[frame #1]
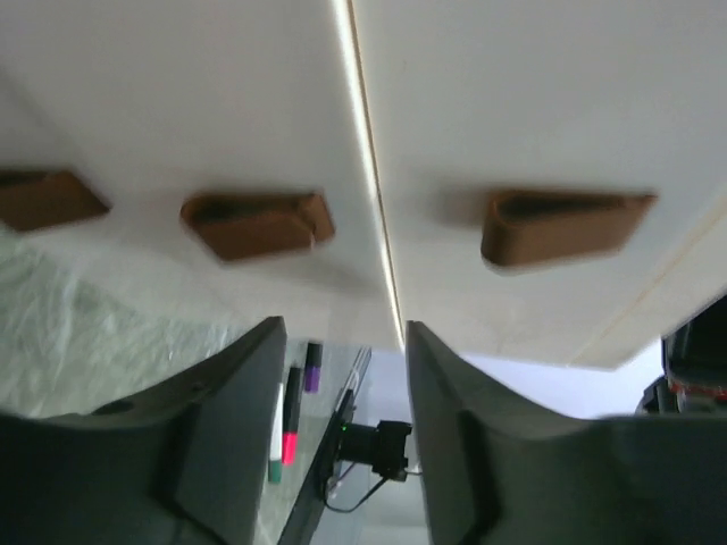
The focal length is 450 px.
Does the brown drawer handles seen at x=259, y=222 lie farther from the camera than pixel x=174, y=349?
no
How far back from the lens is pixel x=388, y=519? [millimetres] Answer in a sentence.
In this image, the depth of pixel x=388, y=519 is roughly 1124 mm.
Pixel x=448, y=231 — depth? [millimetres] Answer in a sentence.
Looking through the camera, pixel x=448, y=231 is about 121 mm away.
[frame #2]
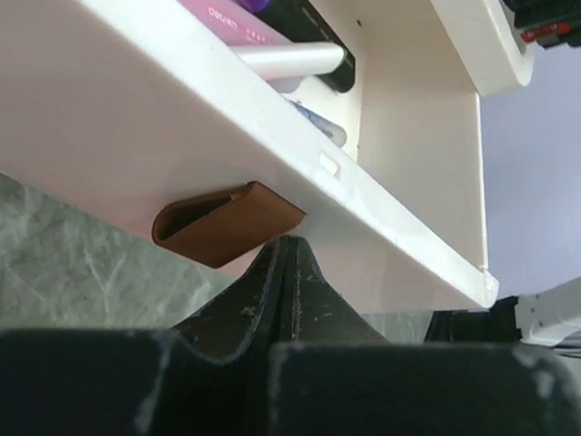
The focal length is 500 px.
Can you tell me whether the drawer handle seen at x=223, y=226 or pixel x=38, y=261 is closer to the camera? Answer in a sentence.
In this photo, of the drawer handle seen at x=223, y=226 and pixel x=38, y=261, the one closer to the camera is the drawer handle seen at x=223, y=226.
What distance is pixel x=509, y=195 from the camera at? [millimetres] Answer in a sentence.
Relative to the camera, pixel x=509, y=195 sits at a depth of 934 mm.
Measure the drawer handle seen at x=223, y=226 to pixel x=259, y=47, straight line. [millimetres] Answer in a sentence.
The drawer handle seen at x=223, y=226 and pixel x=259, y=47 sit about 84 mm from each other.
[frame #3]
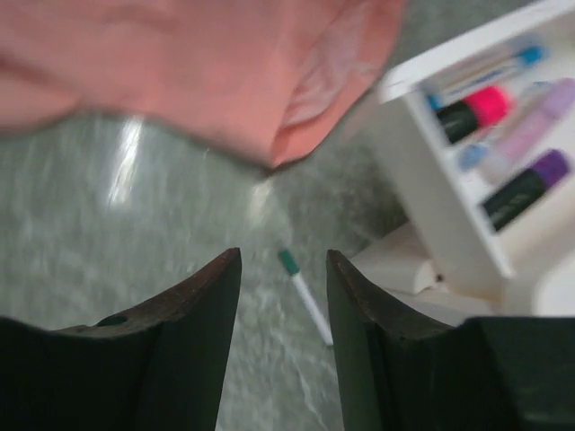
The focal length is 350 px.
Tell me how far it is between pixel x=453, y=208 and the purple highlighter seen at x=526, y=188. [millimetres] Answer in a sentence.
The distance of pixel x=453, y=208 from the purple highlighter seen at x=526, y=188 is about 101 mm.
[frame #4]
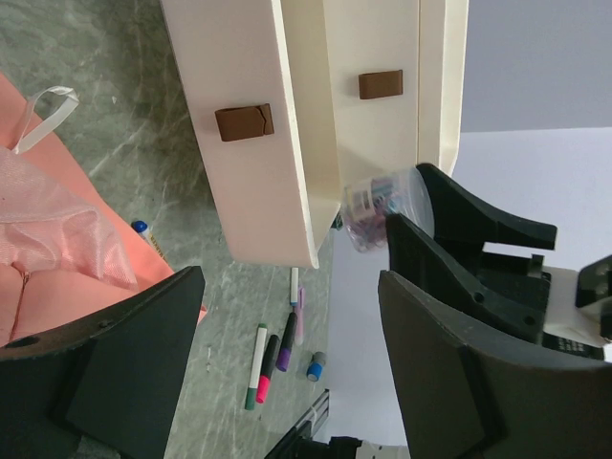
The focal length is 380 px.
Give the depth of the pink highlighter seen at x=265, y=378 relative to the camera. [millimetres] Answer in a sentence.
The picture puts the pink highlighter seen at x=265, y=378 at a depth of 568 mm.
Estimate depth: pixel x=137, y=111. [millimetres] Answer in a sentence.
Looking through the camera, pixel x=137, y=111 is about 319 mm away.
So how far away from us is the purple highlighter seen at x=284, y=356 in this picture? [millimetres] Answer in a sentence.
The depth of the purple highlighter seen at x=284, y=356 is 648 mm.
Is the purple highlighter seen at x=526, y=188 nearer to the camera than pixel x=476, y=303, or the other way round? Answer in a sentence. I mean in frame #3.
Of the two, pixel x=476, y=303 and the purple highlighter seen at x=526, y=188, the one nearest the camera is pixel x=476, y=303.
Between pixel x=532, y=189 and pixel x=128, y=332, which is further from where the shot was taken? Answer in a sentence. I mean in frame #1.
Comparing pixel x=128, y=332 with pixel x=532, y=189, the object at greater depth is pixel x=128, y=332.
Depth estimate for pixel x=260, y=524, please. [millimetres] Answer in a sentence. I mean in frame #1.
Along the camera's viewing axis, pixel x=260, y=524 is 464 mm out.
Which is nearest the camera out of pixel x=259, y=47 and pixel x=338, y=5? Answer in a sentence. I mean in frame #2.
Out of pixel x=259, y=47 and pixel x=338, y=5, closest to the camera is pixel x=259, y=47.
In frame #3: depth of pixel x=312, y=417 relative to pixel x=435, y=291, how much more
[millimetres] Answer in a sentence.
Relative to the camera, pixel x=312, y=417 is deeper than pixel x=435, y=291 by 138 mm.
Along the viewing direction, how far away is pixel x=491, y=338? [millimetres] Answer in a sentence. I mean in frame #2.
The scene depth at pixel x=491, y=338 is 719 mm.
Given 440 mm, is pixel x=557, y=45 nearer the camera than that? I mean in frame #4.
no
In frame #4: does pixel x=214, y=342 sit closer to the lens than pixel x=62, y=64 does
no
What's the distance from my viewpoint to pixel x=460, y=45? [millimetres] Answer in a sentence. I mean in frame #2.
Pixel x=460, y=45 is at a depth of 206 mm.
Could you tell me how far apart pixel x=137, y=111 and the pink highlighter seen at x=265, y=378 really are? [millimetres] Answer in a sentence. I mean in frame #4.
Measured point to point, pixel x=137, y=111 and the pink highlighter seen at x=265, y=378 are 419 mm apart.
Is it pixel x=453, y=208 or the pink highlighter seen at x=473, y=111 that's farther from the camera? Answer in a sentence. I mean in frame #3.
Of pixel x=453, y=208 and the pink highlighter seen at x=473, y=111, the camera is farther from the pink highlighter seen at x=473, y=111.
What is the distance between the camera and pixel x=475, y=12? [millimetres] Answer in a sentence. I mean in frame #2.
Along the camera's viewing axis, pixel x=475, y=12 is 189 mm out.
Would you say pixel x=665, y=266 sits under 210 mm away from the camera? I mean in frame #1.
yes
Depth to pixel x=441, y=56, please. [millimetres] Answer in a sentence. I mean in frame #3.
Seen from the camera, pixel x=441, y=56 lies at a depth of 204 mm.
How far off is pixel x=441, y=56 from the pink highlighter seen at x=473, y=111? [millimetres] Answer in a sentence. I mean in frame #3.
The distance from the pink highlighter seen at x=473, y=111 to pixel x=441, y=56 is 76 mm.
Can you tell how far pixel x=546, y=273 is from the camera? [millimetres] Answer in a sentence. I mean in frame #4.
Along the camera's viewing axis, pixel x=546, y=273 is 284 mm out.
